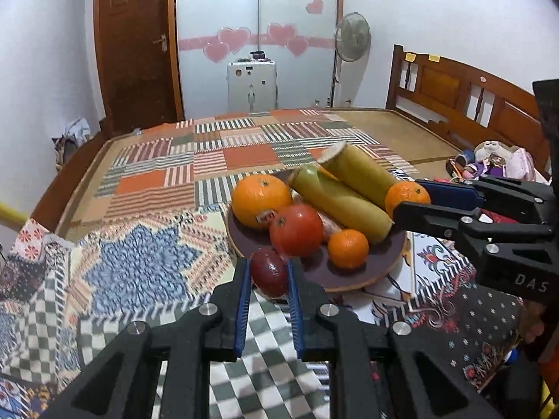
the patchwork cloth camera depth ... 0.689 metres
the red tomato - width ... 0.048 metres
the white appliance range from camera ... 1.581 metres
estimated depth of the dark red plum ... 0.112 metres
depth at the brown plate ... 0.196 metres
